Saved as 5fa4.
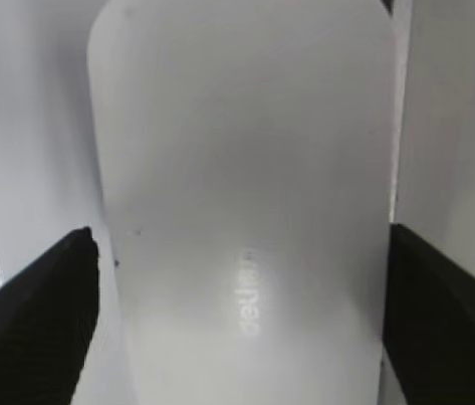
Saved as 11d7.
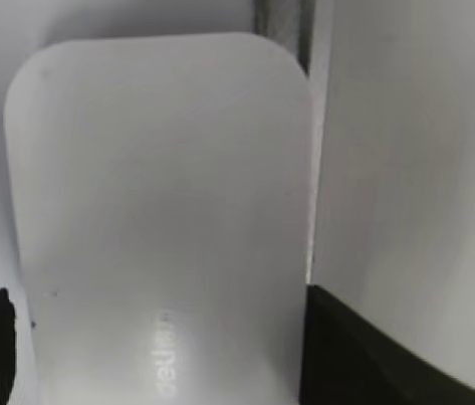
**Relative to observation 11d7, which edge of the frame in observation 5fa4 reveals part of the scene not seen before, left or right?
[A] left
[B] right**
A

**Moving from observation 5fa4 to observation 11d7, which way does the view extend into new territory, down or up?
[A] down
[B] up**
B

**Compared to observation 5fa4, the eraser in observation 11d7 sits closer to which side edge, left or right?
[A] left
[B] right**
A

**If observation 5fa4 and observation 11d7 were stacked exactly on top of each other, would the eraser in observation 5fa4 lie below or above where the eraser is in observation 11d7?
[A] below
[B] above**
B

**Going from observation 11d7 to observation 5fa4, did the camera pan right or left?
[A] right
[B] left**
B

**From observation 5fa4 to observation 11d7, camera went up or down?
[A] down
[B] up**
B

